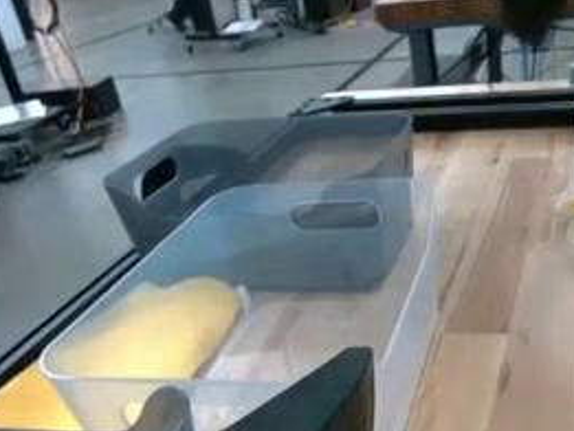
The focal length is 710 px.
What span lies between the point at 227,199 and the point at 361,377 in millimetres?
390

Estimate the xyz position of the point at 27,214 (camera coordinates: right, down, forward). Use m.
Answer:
(-1.130, 0.007, 3.547)

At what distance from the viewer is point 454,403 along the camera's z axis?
0.347 meters

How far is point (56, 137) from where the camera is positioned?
408.0 cm

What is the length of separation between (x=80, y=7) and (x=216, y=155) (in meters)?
5.064

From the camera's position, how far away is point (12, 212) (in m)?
3.623

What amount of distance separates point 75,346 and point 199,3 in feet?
16.273

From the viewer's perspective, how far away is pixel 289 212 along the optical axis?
0.476 metres

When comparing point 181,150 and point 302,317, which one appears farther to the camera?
point 181,150

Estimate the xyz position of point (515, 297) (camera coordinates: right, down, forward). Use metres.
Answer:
(0.141, 0.051, 0.423)

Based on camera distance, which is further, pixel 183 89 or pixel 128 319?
pixel 183 89

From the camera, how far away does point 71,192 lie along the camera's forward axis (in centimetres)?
368.8

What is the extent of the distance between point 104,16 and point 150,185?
5.092 m

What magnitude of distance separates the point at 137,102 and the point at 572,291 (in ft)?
13.870

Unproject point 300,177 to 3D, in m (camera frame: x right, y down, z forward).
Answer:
(0.013, -0.031, 0.595)

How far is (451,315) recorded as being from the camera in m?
0.422

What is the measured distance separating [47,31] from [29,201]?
130.8 cm

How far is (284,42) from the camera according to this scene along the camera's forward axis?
5192 mm

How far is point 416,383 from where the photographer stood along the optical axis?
0.370 meters

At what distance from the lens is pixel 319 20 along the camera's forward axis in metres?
4.965

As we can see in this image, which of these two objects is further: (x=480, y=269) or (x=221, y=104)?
(x=221, y=104)

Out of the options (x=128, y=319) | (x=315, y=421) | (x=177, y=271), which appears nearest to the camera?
(x=315, y=421)

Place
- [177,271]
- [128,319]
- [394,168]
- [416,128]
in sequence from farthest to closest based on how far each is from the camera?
[416,128] → [394,168] → [177,271] → [128,319]
